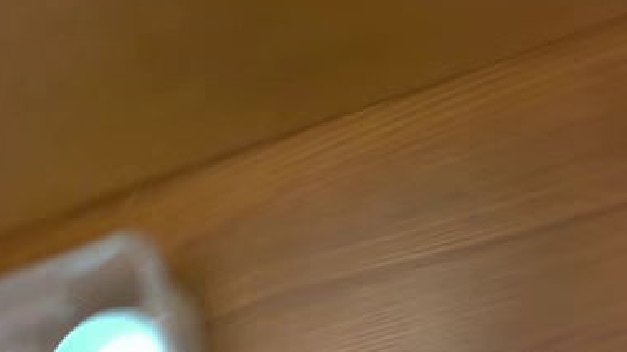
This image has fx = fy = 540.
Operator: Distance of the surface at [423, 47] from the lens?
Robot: The depth is 50.2cm.
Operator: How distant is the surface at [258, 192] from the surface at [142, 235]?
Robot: ~13.0cm
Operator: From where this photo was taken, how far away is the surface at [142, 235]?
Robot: I'd say 54.2cm.
